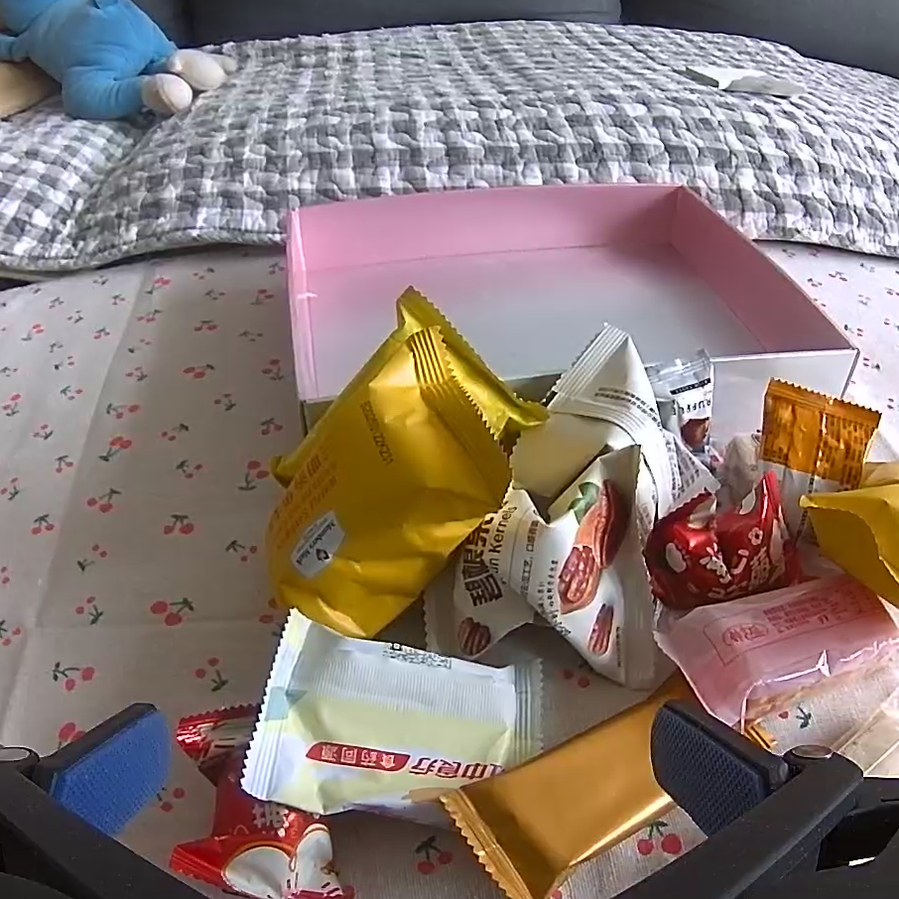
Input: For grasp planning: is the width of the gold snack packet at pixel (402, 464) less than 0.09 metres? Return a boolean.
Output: true
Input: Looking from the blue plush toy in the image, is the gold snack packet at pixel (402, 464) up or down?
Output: down
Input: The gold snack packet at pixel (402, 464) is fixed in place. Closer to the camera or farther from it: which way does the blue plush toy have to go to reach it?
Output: closer
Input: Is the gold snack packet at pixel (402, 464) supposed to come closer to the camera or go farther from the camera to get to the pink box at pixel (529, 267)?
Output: farther
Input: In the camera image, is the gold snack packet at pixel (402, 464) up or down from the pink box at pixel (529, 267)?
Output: down
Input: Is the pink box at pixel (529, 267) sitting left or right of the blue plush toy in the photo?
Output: right
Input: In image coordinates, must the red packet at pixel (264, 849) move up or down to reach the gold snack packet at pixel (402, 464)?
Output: up
